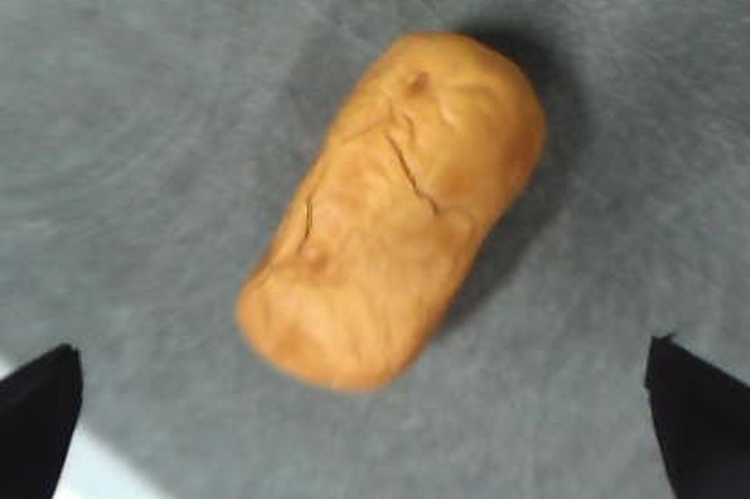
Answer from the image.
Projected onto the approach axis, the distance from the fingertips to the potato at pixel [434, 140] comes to 3 in.
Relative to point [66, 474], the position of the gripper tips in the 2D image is higher.
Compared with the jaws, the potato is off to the right.
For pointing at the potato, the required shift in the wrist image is up.
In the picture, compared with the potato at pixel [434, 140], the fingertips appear lower.
